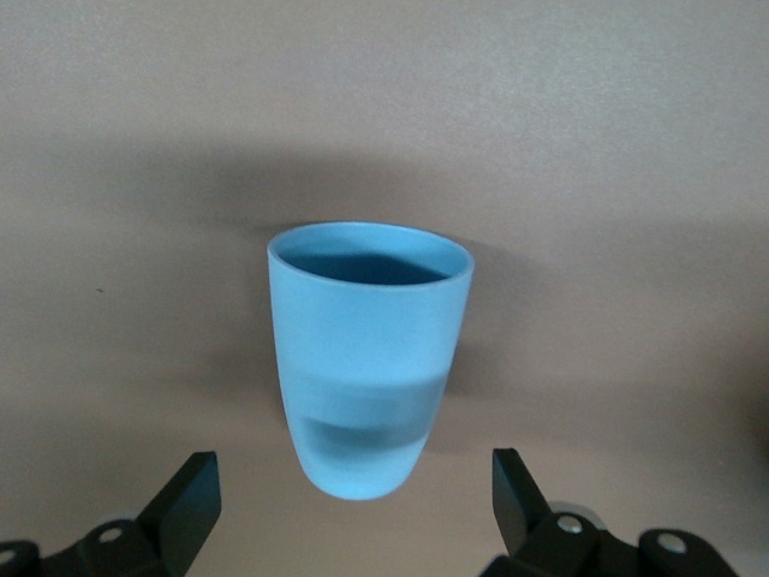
The camera's distance to the small light-blue tapered plastic cup comes out to 159 millimetres.
Measured across, the small light-blue tapered plastic cup comes to 71 millimetres.
Measured along its longest side, the small light-blue tapered plastic cup is about 122 millimetres.
